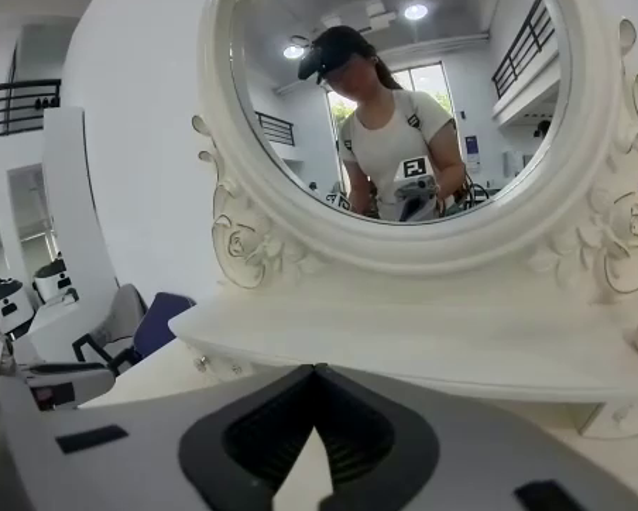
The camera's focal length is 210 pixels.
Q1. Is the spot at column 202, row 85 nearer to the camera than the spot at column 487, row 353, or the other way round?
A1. spot at column 487, row 353

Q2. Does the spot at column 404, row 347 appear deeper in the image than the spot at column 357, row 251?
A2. no

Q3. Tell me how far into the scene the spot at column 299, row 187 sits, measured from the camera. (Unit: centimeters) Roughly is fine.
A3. 27

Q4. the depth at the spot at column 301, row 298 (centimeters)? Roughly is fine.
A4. 32

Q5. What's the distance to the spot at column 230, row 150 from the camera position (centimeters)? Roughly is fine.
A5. 27

